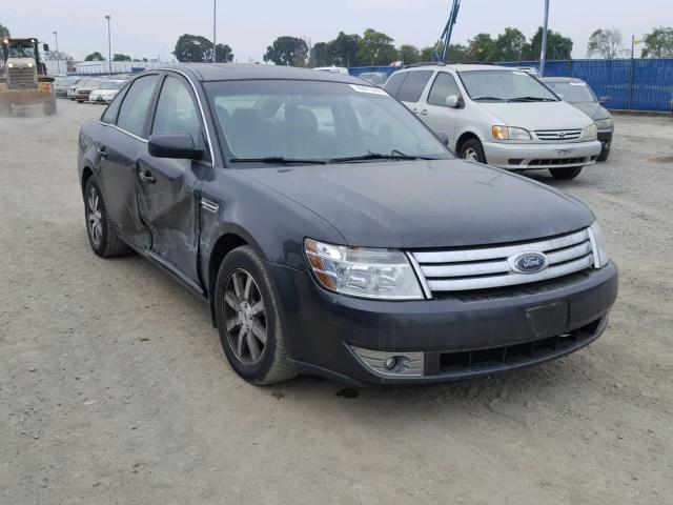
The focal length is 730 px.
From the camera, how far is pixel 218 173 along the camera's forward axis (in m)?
4.08

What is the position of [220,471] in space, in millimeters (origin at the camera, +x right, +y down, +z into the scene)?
(-484, 914, 3043)

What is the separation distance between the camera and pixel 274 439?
331 centimetres

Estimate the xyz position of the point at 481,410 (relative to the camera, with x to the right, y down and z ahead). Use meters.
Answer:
(0.71, 0.77, 3.56)

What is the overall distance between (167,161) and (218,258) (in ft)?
3.13

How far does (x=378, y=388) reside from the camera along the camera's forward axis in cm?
362

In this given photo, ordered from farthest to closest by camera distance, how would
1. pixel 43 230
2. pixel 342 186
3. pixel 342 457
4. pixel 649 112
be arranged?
1. pixel 649 112
2. pixel 43 230
3. pixel 342 186
4. pixel 342 457

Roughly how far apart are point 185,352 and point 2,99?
30.7 meters

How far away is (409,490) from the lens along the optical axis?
9.51 ft

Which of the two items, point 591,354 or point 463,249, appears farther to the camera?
point 591,354

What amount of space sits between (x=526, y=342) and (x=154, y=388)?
191cm

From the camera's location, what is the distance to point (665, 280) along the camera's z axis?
5.67 metres

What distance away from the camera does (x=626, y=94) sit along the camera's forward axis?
1166 inches

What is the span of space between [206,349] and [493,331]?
1.88 metres

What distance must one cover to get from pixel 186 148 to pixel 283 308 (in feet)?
4.26

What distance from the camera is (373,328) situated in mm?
3131

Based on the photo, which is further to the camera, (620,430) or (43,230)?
(43,230)

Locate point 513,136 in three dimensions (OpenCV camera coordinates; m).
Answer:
(2.40, -1.57, 9.88)

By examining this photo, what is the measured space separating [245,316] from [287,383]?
43 cm

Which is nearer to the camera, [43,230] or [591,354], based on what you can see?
[591,354]

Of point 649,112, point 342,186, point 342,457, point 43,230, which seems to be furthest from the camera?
point 649,112

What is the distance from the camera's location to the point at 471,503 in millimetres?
2818

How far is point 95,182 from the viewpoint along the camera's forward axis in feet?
20.1
